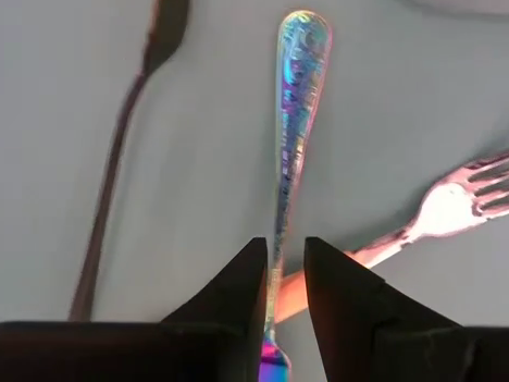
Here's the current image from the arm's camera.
approach-axis distance from the gripper tips to the iridescent utensil handle at x=293, y=132	1.1 in.
range to the silver fork at x=493, y=186 from gripper tips	3.2 in.
claw alignment to the iridescent utensil handle at x=293, y=132	0.2 in right, 1.2 in up.
